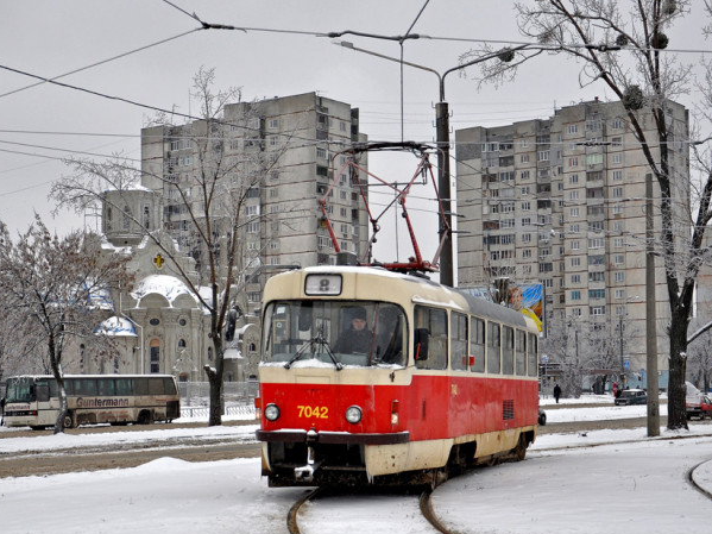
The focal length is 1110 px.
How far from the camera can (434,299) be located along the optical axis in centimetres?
1532

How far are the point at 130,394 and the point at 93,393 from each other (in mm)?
1988

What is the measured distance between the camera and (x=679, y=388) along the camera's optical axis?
107ft

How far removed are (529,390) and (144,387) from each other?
106 ft

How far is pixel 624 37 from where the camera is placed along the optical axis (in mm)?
29698

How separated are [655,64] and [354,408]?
66.6ft

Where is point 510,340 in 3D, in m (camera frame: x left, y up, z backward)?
(-2.80, -1.34, -20.10)

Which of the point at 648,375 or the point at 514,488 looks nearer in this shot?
the point at 514,488

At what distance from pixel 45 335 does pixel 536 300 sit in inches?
834

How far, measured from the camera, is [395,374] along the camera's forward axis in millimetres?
13988

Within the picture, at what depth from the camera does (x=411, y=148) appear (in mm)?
19778

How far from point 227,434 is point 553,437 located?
37.0 feet

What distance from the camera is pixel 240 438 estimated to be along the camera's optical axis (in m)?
35.2

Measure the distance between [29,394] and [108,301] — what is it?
6809 millimetres

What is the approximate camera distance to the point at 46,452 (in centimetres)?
3011

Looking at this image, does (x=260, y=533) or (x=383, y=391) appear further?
(x=383, y=391)

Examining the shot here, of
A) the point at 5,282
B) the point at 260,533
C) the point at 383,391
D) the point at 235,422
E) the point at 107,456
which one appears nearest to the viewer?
the point at 260,533

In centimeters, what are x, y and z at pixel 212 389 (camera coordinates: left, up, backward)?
(563, -479, -4341)

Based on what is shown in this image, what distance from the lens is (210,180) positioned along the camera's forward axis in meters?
40.3

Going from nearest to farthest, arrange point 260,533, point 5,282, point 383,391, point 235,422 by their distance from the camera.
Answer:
point 260,533, point 383,391, point 5,282, point 235,422

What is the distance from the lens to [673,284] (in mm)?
32074

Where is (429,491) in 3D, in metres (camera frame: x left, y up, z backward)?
(-1.01, -3.08, -15.20)
